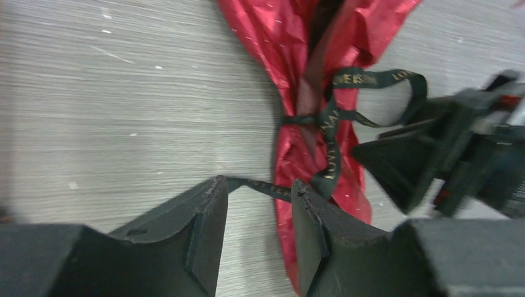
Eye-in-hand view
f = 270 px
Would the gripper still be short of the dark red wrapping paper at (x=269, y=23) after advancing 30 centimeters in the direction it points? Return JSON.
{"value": false}
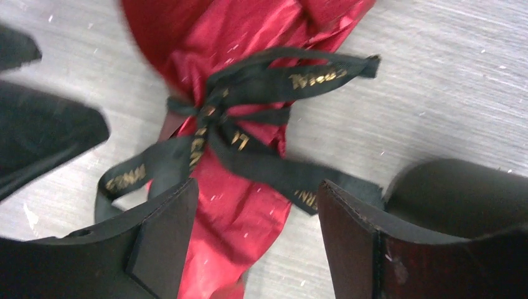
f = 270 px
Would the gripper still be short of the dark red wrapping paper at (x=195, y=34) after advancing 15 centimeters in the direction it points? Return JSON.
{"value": false}
